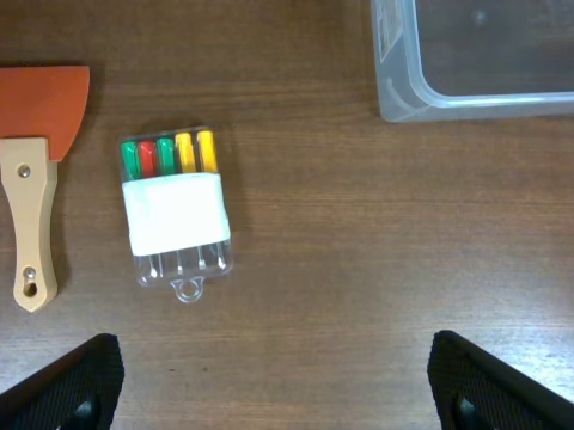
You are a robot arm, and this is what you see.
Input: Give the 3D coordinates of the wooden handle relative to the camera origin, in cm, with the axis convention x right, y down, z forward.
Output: (-18.4, -3.3, 28.6)
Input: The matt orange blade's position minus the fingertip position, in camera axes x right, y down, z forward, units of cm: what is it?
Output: (-18.9, -11.8, 18.9)
